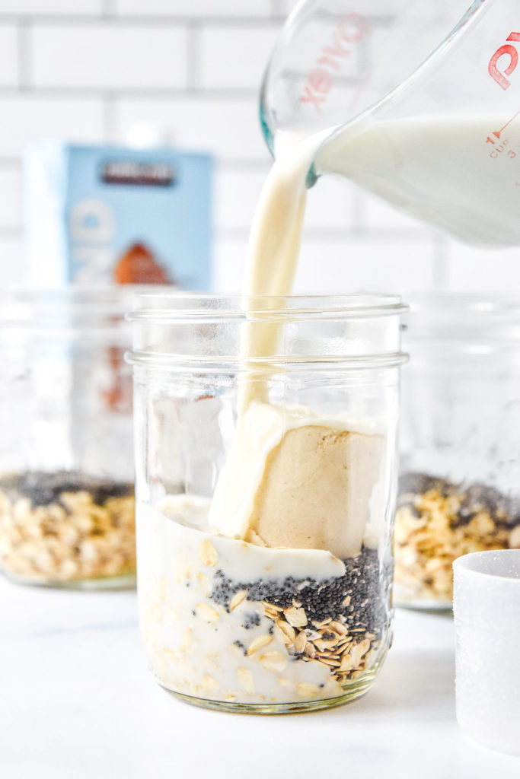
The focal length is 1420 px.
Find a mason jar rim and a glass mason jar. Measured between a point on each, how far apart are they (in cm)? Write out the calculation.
Mason jar rim: pixel (260, 305), depth ≈ 42.8 cm
Glass mason jar: pixel (265, 494), depth ≈ 42.6 cm
Difference in the image plane ≈ 5.7 cm
Depth difference = 42.8 - 42.6 = 0.2 cm
Distance = sqrt(difference in the image plane^2 + depth difference^2) = sqrt(5.7^2 + 0.2^2) = 5.7 cm
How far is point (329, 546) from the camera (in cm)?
42.5
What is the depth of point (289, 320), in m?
0.43
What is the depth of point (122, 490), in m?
0.57
